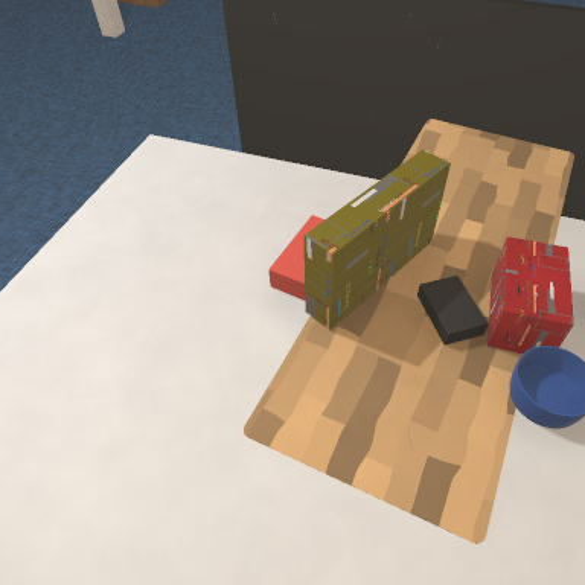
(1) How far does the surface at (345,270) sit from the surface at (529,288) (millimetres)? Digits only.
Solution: 190
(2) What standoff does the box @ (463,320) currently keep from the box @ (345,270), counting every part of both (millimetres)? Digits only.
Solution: 39
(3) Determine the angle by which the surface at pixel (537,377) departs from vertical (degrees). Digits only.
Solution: 90
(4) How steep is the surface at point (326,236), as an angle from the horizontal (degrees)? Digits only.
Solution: 1
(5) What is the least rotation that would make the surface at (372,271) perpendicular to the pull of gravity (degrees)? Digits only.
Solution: 90
